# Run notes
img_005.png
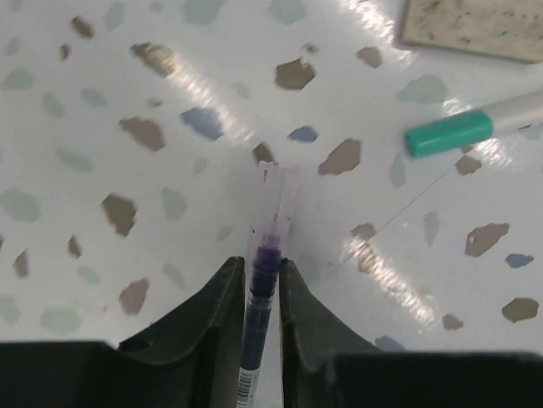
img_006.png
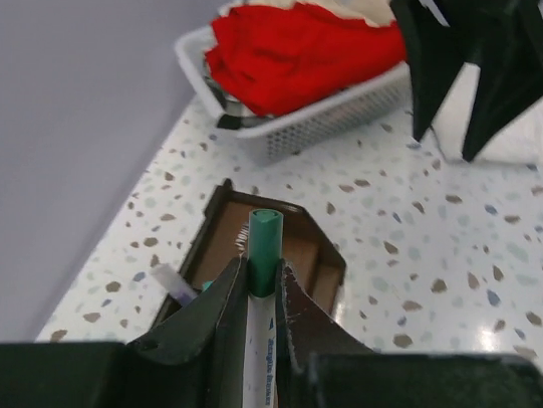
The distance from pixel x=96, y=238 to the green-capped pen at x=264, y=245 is four hundred fifty-seven millimetres.
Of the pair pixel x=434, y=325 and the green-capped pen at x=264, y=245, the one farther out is pixel x=434, y=325.
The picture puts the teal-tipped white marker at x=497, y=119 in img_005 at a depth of one hundred forty-eight millimetres.
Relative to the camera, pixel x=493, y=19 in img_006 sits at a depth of two hundred thirty-seven millimetres.
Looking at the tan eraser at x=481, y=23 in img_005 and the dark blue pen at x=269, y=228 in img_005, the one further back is the dark blue pen.
